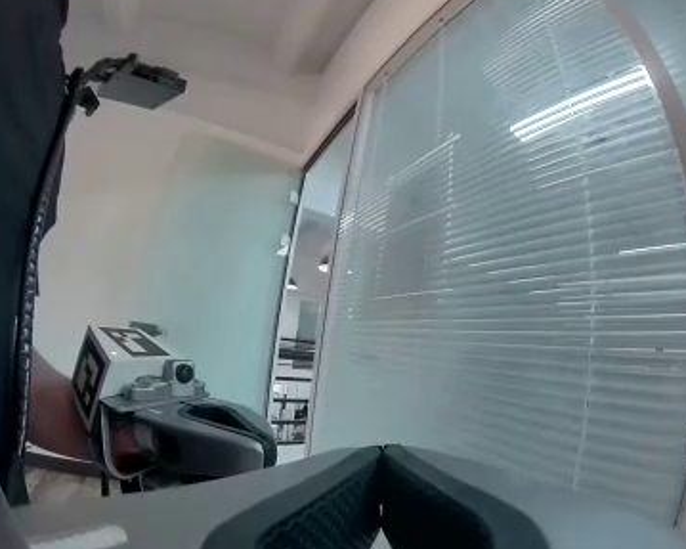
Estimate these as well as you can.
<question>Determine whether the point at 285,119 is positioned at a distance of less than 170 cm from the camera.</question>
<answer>no</answer>
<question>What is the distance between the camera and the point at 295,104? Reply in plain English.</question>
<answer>The camera is 227 cm from the point at 295,104.</answer>
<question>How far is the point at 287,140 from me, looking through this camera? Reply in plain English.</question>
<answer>Approximately 217 cm.</answer>
